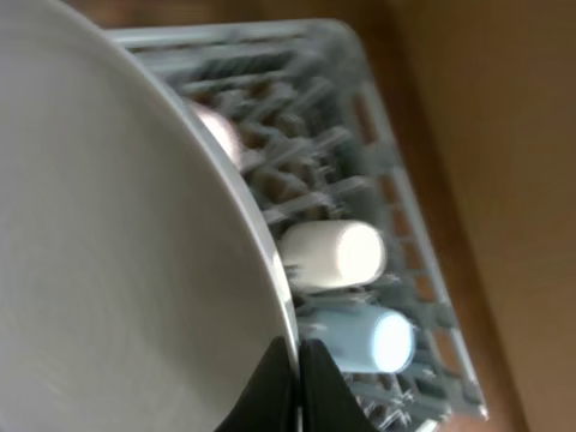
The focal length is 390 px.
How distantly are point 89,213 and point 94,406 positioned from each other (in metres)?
0.065

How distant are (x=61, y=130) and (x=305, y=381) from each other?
0.093 metres

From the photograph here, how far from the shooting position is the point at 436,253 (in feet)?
1.842

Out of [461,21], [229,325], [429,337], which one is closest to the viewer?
[229,325]

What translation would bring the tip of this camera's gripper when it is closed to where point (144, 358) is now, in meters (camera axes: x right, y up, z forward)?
(-0.047, -0.011, 0.029)

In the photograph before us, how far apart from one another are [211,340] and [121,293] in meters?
0.033

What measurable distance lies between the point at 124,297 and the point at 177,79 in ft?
0.987

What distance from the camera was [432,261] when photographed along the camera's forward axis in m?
0.419

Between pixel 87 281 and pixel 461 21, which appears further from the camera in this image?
pixel 461 21

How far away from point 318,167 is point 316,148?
0.93 inches

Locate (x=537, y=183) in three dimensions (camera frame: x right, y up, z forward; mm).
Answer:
(348, 46, 535)

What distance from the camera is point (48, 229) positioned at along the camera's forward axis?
121 mm

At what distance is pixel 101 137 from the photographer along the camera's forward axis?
0.347 feet

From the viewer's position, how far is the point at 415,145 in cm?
57.3

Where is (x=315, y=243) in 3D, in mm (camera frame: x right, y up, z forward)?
(27, -27, 385)

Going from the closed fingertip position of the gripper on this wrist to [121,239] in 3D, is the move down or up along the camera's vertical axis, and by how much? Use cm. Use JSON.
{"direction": "up", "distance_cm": 2.8}

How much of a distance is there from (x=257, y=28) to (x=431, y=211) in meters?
0.361

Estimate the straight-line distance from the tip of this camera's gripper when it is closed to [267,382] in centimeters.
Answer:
2.7

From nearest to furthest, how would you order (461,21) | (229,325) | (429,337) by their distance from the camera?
(229,325), (429,337), (461,21)

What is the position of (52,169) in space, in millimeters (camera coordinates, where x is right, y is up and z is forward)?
(-69, 13, 114)

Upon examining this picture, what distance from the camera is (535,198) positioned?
21.30 inches

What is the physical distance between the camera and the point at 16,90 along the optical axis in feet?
0.340

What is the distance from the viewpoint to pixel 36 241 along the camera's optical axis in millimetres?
122

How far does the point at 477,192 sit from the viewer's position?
0.607 m

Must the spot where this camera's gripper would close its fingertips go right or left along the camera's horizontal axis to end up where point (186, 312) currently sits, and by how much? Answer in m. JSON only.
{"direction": "left", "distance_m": 0.031}

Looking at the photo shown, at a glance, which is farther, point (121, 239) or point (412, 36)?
point (412, 36)

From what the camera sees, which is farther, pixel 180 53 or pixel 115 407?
pixel 180 53
